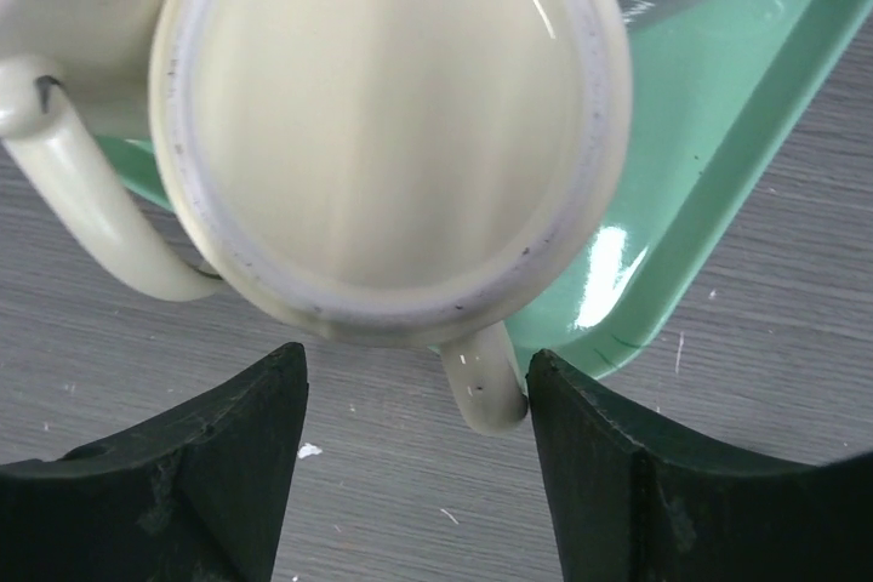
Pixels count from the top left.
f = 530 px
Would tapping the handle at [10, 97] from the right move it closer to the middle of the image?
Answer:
No.
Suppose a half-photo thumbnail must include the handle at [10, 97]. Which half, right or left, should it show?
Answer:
Left.
